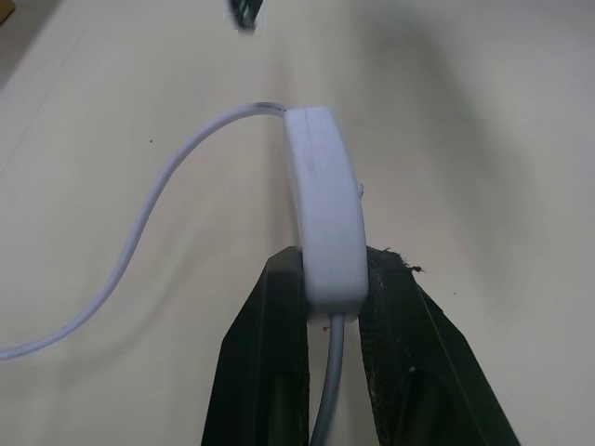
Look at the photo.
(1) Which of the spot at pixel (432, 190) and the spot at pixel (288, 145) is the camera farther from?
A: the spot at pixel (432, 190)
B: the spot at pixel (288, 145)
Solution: A: the spot at pixel (432, 190)
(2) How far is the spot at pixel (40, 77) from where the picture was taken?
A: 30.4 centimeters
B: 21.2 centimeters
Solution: A: 30.4 centimeters
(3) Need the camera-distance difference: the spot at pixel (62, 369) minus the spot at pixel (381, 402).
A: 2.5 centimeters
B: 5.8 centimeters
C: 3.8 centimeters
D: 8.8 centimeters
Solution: D: 8.8 centimeters
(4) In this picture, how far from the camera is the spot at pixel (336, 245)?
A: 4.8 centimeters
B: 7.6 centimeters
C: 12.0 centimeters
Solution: B: 7.6 centimeters
